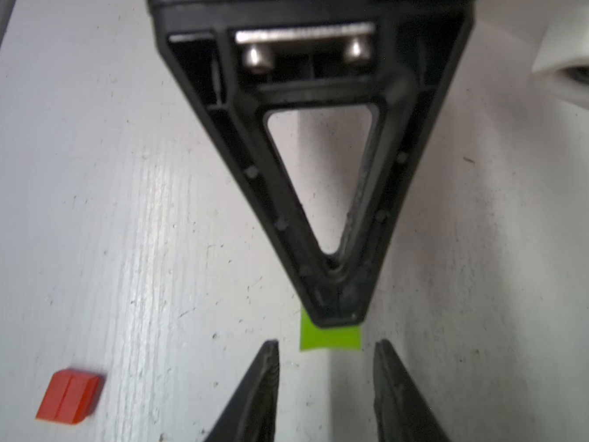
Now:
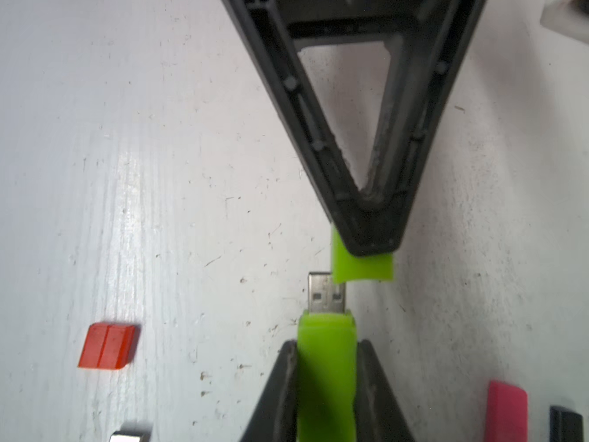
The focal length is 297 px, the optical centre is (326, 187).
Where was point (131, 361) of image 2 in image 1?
[91, 414]
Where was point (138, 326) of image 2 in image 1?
[103, 377]
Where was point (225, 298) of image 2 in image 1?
[195, 353]
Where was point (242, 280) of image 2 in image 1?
[215, 336]
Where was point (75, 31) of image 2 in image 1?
[84, 69]
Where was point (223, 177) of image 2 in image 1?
[208, 223]
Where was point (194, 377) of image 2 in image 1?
[153, 439]
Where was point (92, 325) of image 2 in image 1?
[56, 373]
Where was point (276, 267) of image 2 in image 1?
[251, 324]
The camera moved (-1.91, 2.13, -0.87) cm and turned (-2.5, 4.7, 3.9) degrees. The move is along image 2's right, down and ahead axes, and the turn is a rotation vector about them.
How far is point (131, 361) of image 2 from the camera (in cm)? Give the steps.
Match in image 1: (91, 414)
Lens distortion: small, but non-square pixels can throw off triangulation
Depth by eye ≈ 13.5 cm
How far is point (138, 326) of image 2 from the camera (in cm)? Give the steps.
Match in image 1: (103, 377)
Lens distortion: small, but non-square pixels can throw off triangulation
Depth by eye ≈ 13.9 cm
